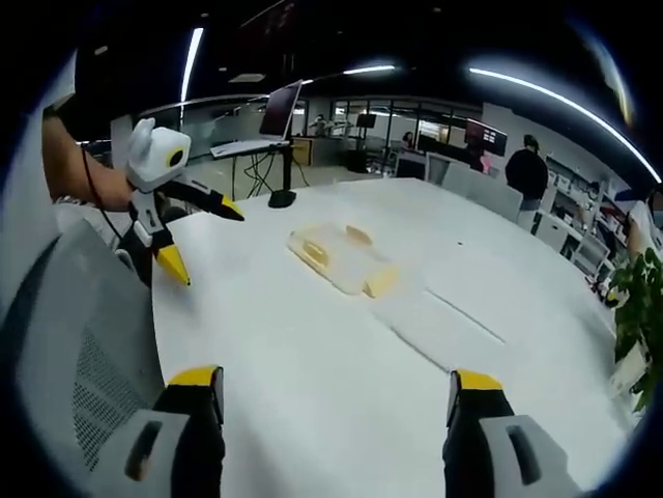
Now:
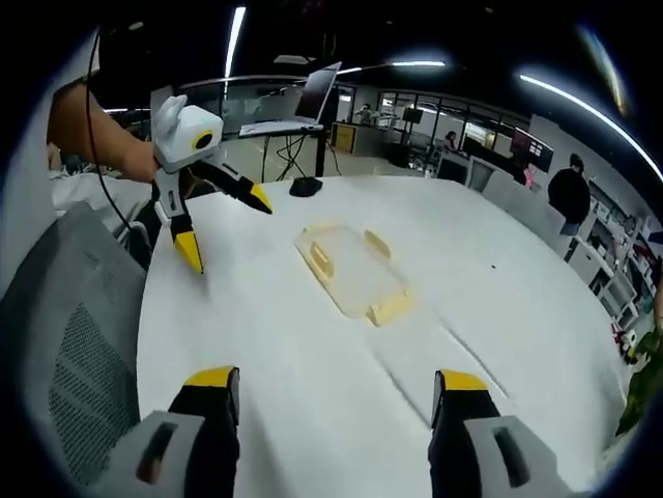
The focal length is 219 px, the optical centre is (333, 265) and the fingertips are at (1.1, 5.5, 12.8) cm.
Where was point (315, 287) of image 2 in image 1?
[313, 277]
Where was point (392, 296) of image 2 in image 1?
[380, 274]
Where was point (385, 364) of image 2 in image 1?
[387, 323]
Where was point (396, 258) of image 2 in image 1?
[376, 245]
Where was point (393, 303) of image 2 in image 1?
[382, 279]
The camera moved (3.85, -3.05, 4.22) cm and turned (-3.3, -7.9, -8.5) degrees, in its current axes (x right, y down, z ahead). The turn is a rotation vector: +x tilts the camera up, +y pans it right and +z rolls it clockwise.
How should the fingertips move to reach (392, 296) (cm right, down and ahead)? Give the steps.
Match in image 1: (380, 274)
Lens distortion: small
Corrected for the turn = (380, 274) rotated by (3.3, 7.9, 8.5) degrees = (412, 271)
Disparity in y = 271 - 296 = -25 px
Pixels from centre = 271 - 265 = 6 px
Depth = (focal length * move down - pixels from centre * move ahead) / disparity = (219 * (-3.05) - 6 * 4.22) / (-25) = (-667.95 - 25.32) / (-25) = -693.27 / (-25) = 27.7 cm
Right of the camera ≈ 7.7 cm
Down from the camera ≈ 4.1 cm
From the fingertips = (right, down, depth) - fingertips = (7.7, 4.1, 27.7) - (1.1, 5.5, 12.8) = (6.6, -1.4, 14.9) cm
Between the fingers? no
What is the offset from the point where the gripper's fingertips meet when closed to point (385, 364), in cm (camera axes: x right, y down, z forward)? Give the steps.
Match in image 1: (387, 323)
Lens distortion: too large to triangulate
Depth by eye ≈ 20.0 cm
Right of the camera ≈ 5.3 cm
Down from the camera ≈ 10.0 cm
From the fingertips = (right, down, depth) - fingertips = (5.3, 10.0, 20.0) - (1.1, 5.5, 12.8) = (4.2, 4.5, 7.2) cm
Between the fingers? no
